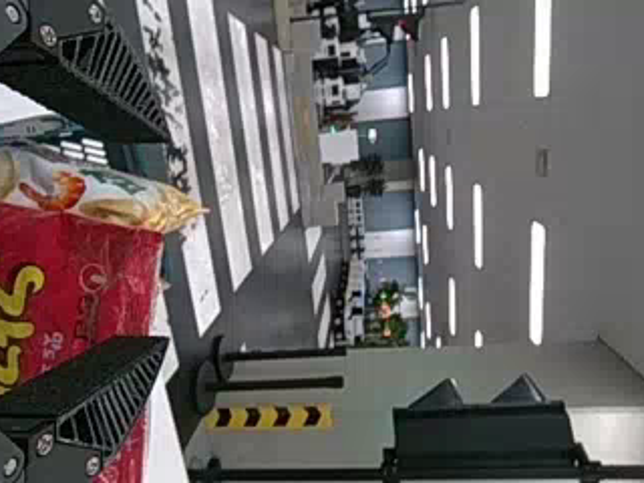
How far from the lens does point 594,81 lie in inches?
116.41

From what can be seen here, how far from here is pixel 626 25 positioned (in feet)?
8.43

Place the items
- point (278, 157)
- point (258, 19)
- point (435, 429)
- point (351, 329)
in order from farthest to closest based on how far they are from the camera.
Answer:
point (351, 329)
point (278, 157)
point (258, 19)
point (435, 429)

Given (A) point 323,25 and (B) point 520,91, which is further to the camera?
(A) point 323,25

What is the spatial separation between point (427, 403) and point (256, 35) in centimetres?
424.0

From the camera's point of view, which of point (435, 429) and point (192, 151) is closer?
point (435, 429)

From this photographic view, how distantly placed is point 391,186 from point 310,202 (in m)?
7.88

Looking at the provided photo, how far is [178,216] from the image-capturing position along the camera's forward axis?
0.42 metres

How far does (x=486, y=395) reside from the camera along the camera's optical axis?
2677 millimetres

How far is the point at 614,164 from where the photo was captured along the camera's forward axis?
2790 millimetres

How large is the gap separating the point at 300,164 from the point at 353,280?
577.1cm

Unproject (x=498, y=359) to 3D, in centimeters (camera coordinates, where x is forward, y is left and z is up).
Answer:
(304.5, -122.4, -82.2)

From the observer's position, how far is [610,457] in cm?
245.9

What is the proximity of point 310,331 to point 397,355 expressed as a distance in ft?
12.68

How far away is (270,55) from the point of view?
534.7 cm

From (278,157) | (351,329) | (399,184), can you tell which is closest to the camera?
(278,157)

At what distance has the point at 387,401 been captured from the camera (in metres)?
2.75

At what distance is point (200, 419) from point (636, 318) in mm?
2753

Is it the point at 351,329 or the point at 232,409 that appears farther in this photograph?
the point at 351,329

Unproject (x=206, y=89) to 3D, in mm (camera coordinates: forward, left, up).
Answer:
(3152, 843, 1106)

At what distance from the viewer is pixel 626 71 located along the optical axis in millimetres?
2597

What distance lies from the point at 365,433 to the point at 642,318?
1807 mm

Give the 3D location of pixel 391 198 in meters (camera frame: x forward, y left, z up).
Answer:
(14.534, -2.291, 1.439)
